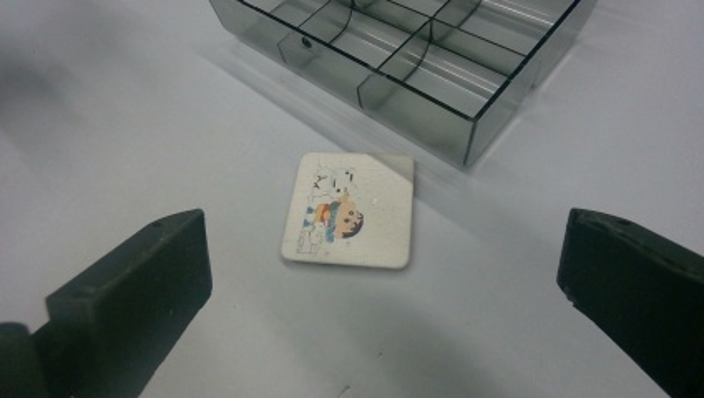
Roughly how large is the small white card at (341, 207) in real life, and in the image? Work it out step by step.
Physical size ≈ 5.7 cm
Endpoints: (290, 204), (411, 213)
Apparent size = √((411 - 290)² + (213 - 204)²) = 121 px
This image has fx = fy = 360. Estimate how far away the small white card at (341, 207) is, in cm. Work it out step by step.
Distance from the camera = focal length × physical size / apparent size = 360 × 5.7 / 121 = 17.0 cm
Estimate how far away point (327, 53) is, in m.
0.17
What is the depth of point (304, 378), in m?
0.14
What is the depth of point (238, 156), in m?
0.20
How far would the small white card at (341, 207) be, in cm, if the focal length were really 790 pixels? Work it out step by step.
Distance from the camera = focal length × physical size / apparent size = 790 × 5.7 / 121 = 37.2 cm
